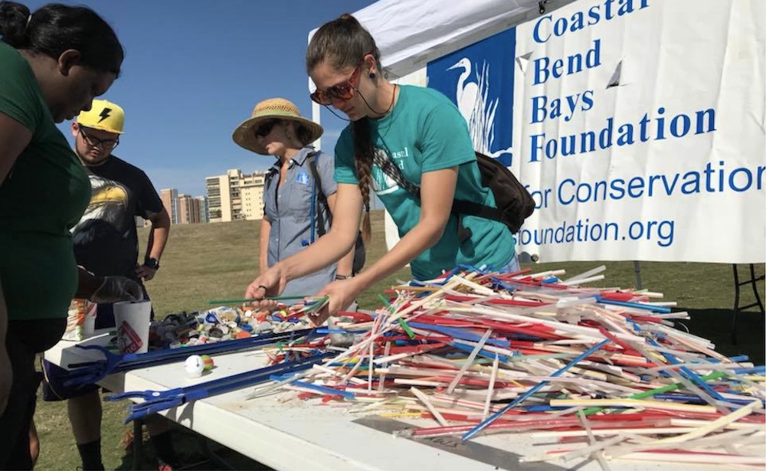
length the black backpack at (491, 180) please
Use m.
0.47
length the straw sun hat at (267, 115) please
Use m.
0.35
Which sits closer to the camera, the straw sun hat at (267, 115) or the sunglasses on woman's face at (337, 90), in this frame?
sunglasses on woman's face
